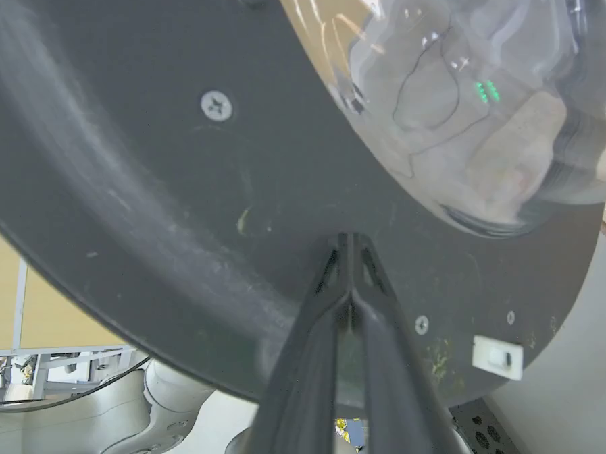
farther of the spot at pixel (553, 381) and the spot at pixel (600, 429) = The spot at pixel (553, 381)
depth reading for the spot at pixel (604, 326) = 43.1 cm
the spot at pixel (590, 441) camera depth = 42.0 cm
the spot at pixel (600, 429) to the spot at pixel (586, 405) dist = 3.3 cm
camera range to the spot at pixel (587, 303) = 45.3 cm
